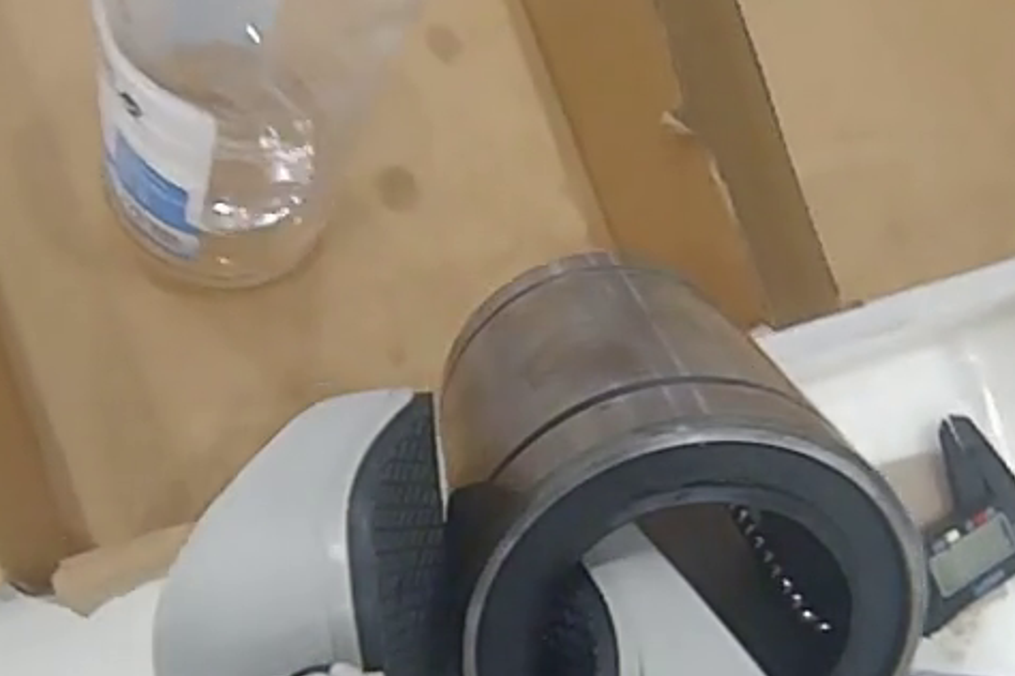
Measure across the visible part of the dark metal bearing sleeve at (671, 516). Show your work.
Actual span ≈ 5.2 cm
Endpoints: (450, 537), (893, 496)
Apparent span = √((893 − 450)² + (537 − 496)²) = 445 px
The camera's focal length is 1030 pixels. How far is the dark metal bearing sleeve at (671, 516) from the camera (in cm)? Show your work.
Distance = focal length × actual span / apparent span = 1030 × 5.2 / 445 = 12.0 cm
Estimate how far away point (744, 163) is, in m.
0.332
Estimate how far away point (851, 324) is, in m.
0.274
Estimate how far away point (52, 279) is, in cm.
30.6
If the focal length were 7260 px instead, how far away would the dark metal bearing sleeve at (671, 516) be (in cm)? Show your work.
Distance = focal length × actual span / apparent span = 7260 × 5.2 / 445 = 84.8 cm
